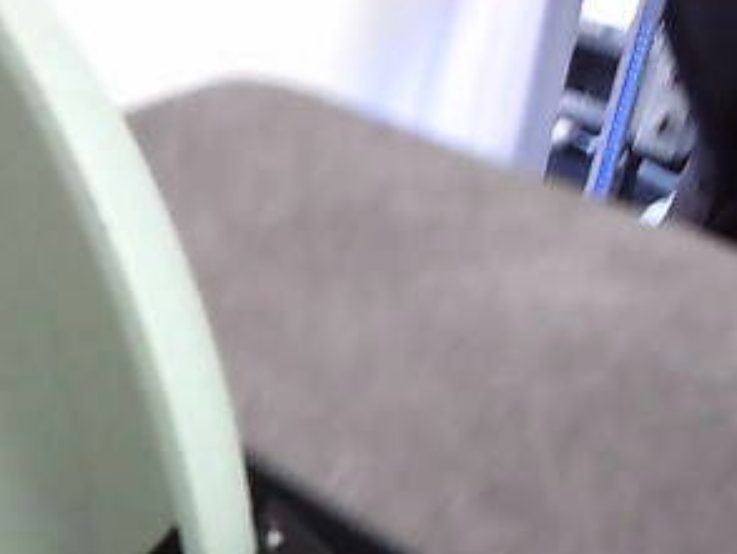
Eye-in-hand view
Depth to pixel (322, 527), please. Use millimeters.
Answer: 360 millimeters
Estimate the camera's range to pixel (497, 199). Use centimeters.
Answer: 75.9 centimeters
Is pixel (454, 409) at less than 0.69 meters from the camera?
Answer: Yes
